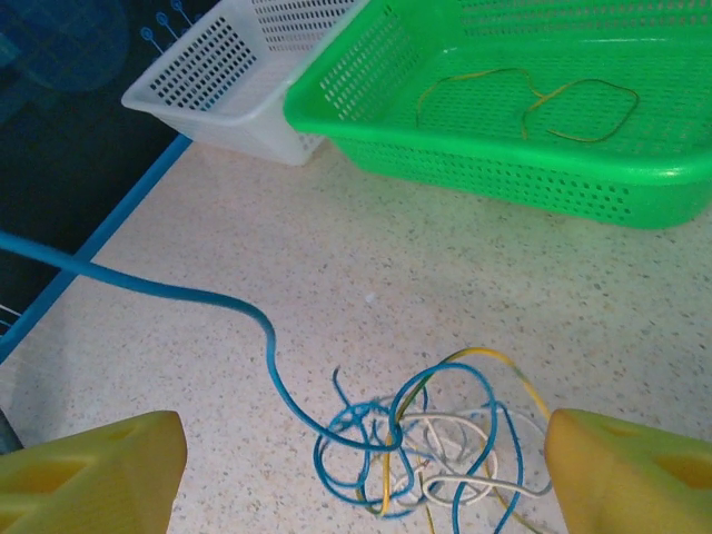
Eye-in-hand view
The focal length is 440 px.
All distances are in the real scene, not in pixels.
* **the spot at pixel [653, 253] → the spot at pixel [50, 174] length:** 73.0 centimetres.
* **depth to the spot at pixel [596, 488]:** 7.5 centimetres.
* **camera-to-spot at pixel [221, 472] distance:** 32.8 centimetres.
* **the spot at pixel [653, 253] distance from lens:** 28.1 centimetres.
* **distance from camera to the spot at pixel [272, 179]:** 52.3 centimetres.
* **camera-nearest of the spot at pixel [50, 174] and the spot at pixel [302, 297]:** The spot at pixel [302, 297].
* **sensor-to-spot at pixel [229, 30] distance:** 67.9 centimetres.
